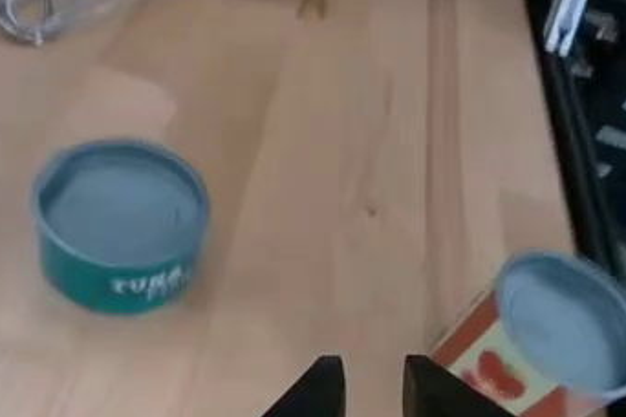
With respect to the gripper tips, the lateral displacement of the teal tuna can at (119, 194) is 8.7 cm to the left.
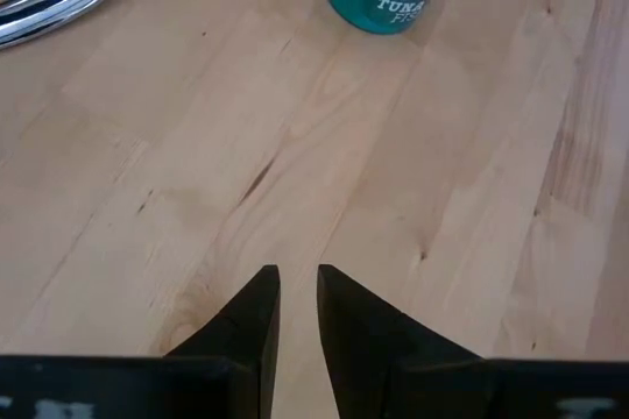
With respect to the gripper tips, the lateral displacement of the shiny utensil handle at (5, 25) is 12.3 cm to the left.
